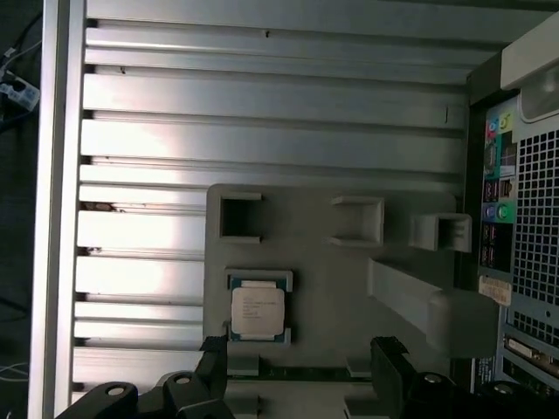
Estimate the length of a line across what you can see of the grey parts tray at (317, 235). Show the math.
Real size ≈ 15.4 cm
Opposite edges: (325, 366), (331, 189)
Apparent size = √((331 − 325)² + (366 − 189)²) = 177 px
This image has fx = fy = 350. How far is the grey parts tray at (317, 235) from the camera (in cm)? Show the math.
Depth = focal length × real size ÷ apparent size = 350 × 15.4 ÷ 177 = 30.5 cm
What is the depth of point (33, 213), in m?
1.100
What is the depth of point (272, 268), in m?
0.296
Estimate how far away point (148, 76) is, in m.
0.300
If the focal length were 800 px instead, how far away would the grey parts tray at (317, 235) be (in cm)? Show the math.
Depth = focal length × real size ÷ apparent size = 800 × 15.4 ÷ 177 = 69.6 cm
